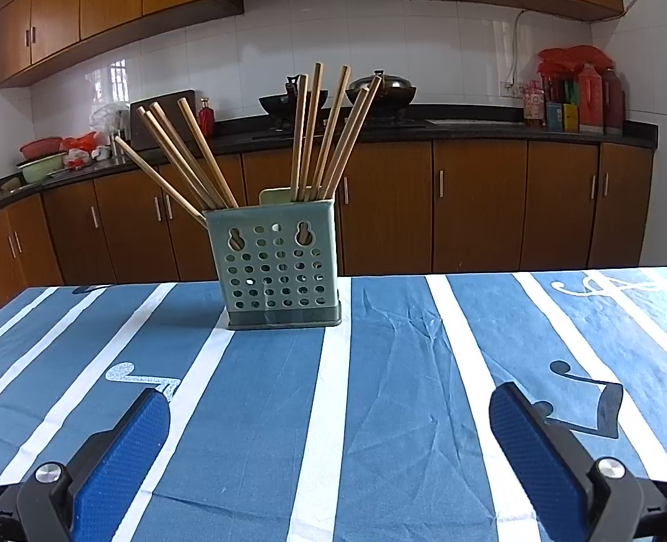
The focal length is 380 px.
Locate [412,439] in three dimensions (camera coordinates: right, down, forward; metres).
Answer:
(0.059, 0.125, 0.263)

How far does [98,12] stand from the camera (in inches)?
52.84

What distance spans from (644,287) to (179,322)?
657 mm

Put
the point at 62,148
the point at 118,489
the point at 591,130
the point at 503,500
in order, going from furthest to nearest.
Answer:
the point at 62,148, the point at 591,130, the point at 503,500, the point at 118,489

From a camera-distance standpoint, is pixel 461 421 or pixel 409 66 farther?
pixel 409 66

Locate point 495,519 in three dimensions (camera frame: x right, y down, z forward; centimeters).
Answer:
(10.2, 15.5, 18.8)

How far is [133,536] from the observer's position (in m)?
0.182

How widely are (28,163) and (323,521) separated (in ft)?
8.181

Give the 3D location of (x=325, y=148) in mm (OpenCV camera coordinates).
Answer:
(-7, -112, 339)

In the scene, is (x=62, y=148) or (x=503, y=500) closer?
(x=503, y=500)

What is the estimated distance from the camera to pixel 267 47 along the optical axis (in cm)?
175.9

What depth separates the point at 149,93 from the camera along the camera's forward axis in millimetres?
1865

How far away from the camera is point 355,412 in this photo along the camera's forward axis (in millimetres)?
296

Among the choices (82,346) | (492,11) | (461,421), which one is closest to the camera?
(461,421)

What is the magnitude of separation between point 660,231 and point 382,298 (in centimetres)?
174.1

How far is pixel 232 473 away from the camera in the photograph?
24.1 cm

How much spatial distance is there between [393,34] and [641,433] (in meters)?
2.010

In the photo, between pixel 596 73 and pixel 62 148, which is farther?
pixel 62 148

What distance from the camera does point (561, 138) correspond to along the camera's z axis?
133.6 centimetres

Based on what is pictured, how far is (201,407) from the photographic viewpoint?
30.7cm

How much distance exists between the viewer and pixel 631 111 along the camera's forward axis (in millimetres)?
1410

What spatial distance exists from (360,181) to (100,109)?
164.7 cm

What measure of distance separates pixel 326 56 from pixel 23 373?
6.277ft
